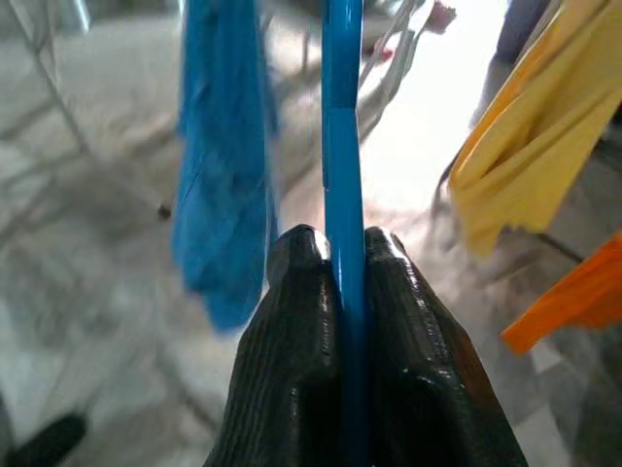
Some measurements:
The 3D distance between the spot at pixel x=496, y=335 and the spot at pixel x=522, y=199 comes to 39.5cm.
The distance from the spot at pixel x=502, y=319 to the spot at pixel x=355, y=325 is 108.0cm.
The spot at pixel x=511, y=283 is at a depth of 109.1cm.
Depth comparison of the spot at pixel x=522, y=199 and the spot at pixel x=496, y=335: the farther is the spot at pixel x=496, y=335.
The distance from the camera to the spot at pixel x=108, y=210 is 99.2cm.
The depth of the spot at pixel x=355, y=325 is 6.9cm.
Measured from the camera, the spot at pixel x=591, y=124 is 63.3cm away.
